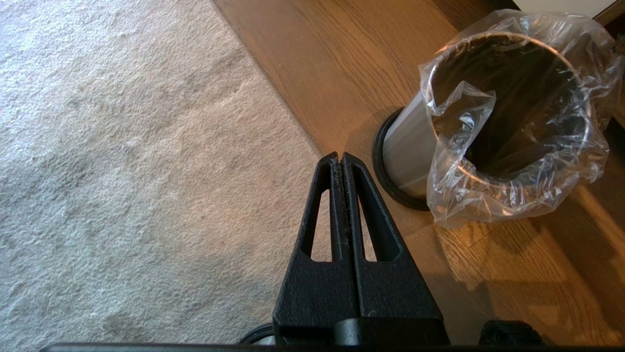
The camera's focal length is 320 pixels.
* **closer to camera (the spot at pixel [513, 214] vs the spot at pixel [416, 43]):** spot at pixel [513, 214]
* **depth at the spot at pixel [181, 130] (centimetres):** 69.6
* **Distance (the spot at pixel [513, 214], the spot at pixel [71, 146]) (centimetres):** 83.8
